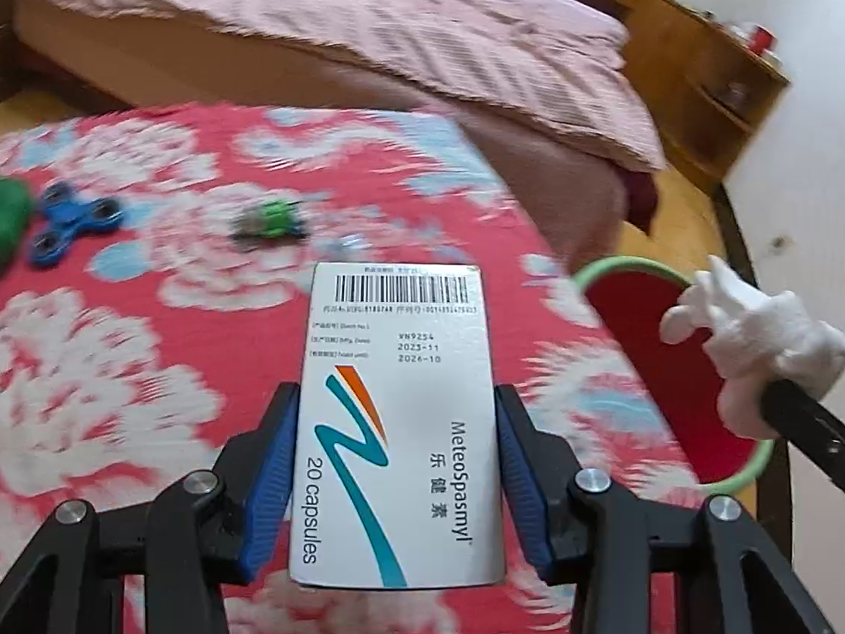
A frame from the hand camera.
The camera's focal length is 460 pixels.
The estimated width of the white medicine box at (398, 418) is 47 millimeters.
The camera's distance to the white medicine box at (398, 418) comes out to 107 millimeters.
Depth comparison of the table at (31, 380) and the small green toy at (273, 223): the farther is the small green toy.
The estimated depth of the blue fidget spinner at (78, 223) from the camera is 237 millimeters.
